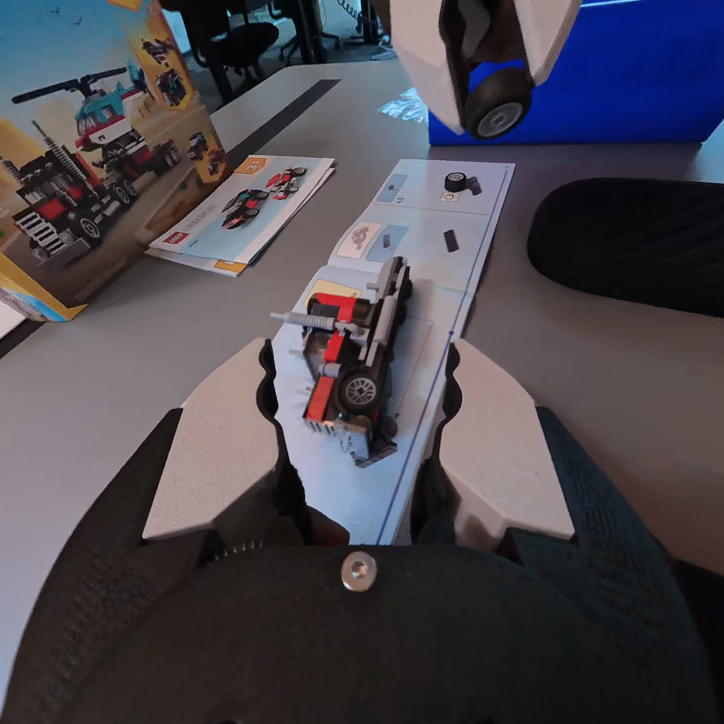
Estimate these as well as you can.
Q1. How much distance lies between point x=492, y=83 and point x=316, y=109, point to point in inches?
A1. Approximately 20.0 inches.

Q2. Which one is closer to the lens, point x=316, y=109 or point x=697, y=305, in this image?
A2. Point x=697, y=305, I think.

Q3. depth of point x=0, y=536
In inches, please.
A3. It's 6.7 inches away.

Q4. Tell me which of point x=322, y=709 and point x=170, y=74 is more distant from the lens.
A4. Point x=170, y=74 is farther.

Q5. Calculate the distance from point x=322, y=709 to point x=170, y=74. In inches, please.
A5. Straight line: 17.7 inches.

Q6. how far away is point x=492, y=83 from the camera in this shot
In inches, please.
A6. 3.9 inches from the camera.

Q7. Depth estimate for point x=353, y=569, please. In inches, please.
A7. The depth is 2.0 inches.

